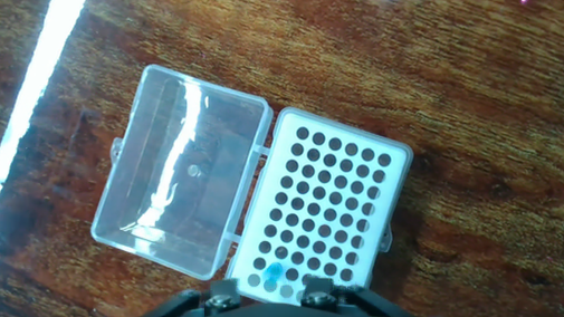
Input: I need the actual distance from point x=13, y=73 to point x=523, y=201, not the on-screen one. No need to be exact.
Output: 38 cm
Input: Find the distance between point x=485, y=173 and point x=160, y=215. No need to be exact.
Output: 23 cm
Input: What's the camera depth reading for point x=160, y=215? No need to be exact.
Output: 36 cm
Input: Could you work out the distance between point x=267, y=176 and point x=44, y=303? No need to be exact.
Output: 20 cm
